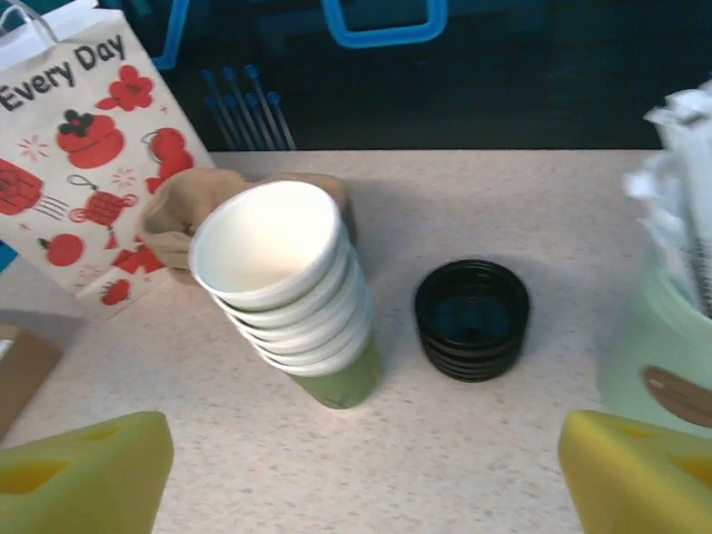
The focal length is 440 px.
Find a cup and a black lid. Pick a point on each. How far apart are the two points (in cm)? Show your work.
Cup: pixel (263, 249), depth ≈ 29.5 cm
Black lid: pixel (471, 303), depth ≈ 36.8 cm
Difference across the image ≈ 16.5 cm
Depth difference = 36.8 - 29.5 = 7.3 cm
Straight-line distance = sqrt(difference across the image^2 + depth difference^2) = sqrt(16.5^2 + 7.3^2) = 18.0 cm
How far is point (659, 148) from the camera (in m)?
0.484
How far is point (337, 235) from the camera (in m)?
0.239
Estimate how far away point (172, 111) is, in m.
0.442
